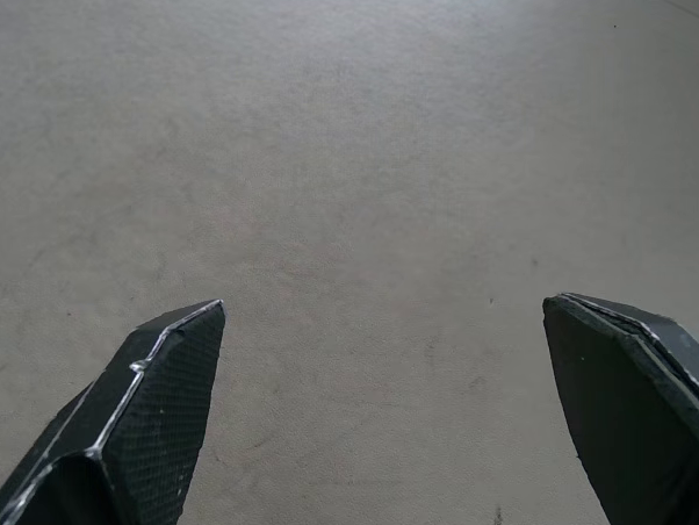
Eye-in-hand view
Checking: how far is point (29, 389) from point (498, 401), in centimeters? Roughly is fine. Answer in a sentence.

As the crow flies, point (29, 389) to point (498, 401) is 12 centimeters.

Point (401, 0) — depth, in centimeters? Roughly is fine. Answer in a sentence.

From the viewpoint of this photo, point (401, 0) is 21 centimeters away.

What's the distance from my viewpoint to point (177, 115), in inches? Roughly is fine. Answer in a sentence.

The depth of point (177, 115) is 6 inches.

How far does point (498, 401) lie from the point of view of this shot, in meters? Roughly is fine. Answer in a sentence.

The depth of point (498, 401) is 0.12 meters.

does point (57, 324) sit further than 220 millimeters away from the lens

no

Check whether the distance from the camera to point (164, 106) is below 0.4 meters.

yes

